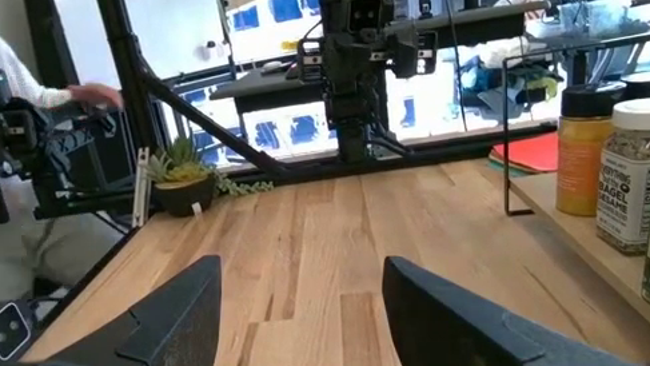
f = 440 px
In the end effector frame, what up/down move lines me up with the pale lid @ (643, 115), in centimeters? 0.6 up
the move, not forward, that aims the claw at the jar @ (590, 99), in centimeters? 26.1 to the right and 0.8 up
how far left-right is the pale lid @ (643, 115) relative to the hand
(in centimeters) 25.0 to the right
